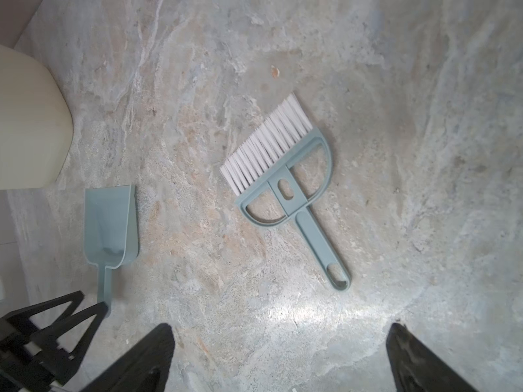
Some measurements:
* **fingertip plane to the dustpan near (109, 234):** 25.0 cm.
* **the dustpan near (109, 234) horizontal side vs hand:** Left.
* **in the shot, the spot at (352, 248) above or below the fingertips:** Above.
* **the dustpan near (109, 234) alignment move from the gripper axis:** Left by 26.7 cm, then down by 10.6 cm.
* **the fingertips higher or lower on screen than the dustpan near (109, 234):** Lower.
